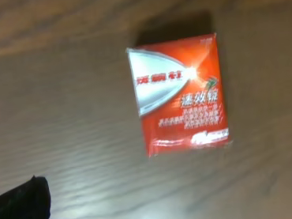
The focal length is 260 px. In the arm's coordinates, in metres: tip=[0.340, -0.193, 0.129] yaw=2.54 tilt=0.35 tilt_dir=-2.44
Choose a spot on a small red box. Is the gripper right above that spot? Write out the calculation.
Small red box: pixel (181, 95)
Where the gripper would land: (163, 137)
Error right in the image ≈ 0.015 m
Error up in the image ≈ 0.033 m
Image right, in the arm's axes = (cos(yaw), sin(yaw)) = (cos(2.54), sin(2.54)) = (-0.824, 0.566)
Image up, in the arm's axes = (-sin(yaw), cos(yaw)) = (-0.566, -0.824)
Move = error right × image right + error up × image up = 0.015 × (-0.824, 0.566) + 0.033 × (-0.566, -0.824) = (-0.031, -0.019) m
New position = tip + move = (0.340, -0.193) + (-0.031, -0.019) = (0.309, -0.212) m
Length of the move = √((-0.031)² + (-0.019)²) = 0.036 m
Lined up (within 0.02 m)? 0.036 ≥ 0.02, so no
